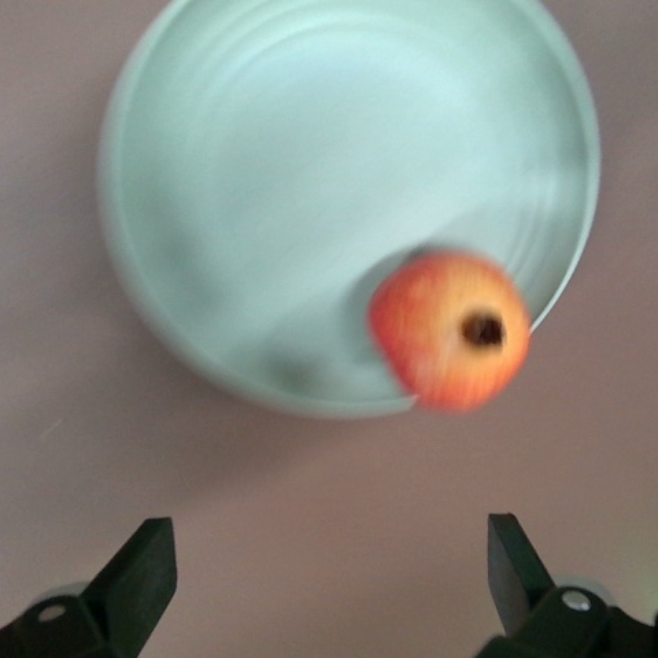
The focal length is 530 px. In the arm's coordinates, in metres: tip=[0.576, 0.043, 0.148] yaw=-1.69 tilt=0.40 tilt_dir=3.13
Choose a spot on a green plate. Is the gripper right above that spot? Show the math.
Green plate: at (295, 144)
Spot straight below the gripper: (331, 310)
Offset right in the image ~ -0.013 m
Offset up in the image ~ 0.087 m
Image right, in the arm's axes = (cos(yaw), sin(yaw)) = (cos(-1.69), sin(-1.69)) = (-0.119, -0.993)
Image up, in the arm's axes = (-sin(yaw), cos(yaw)) = (0.993, -0.119)
Move = offset right * image right + offset up * image up = -0.013 * (-0.119, -0.993) + 0.087 * (0.993, -0.119) = (0.088, 0.003) m
New position = tip + move = (0.576, 0.043) + (0.088, 0.003) = (0.664, 0.046) m
Length of the move = sqrt(0.088**2 + 0.003**2) = 0.088 m
Lined up (within 0.02 m)? 0.088 >= 0.02, so no
